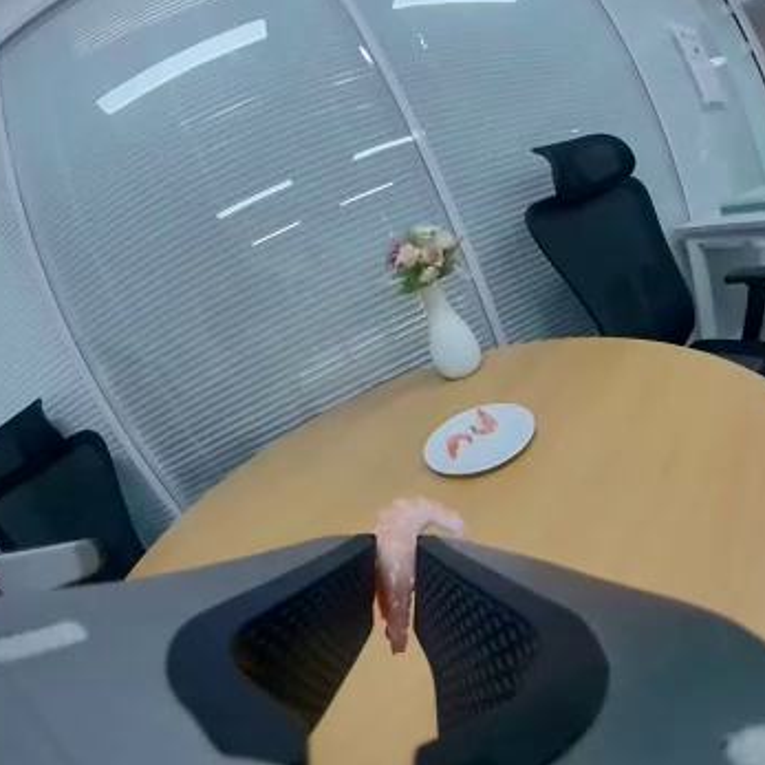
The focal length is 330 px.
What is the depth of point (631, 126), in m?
0.915
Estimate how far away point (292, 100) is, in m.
0.721
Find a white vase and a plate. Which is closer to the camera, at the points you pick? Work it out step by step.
White vase: at (453, 342), depth ≈ 66.2 cm
Plate: at (477, 439), depth ≈ 43.3 cm
Comparison: 43.3 < 66.2
Answer: plate
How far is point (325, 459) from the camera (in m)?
0.598
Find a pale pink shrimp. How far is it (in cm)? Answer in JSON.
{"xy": [404, 519], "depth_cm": 12.3}
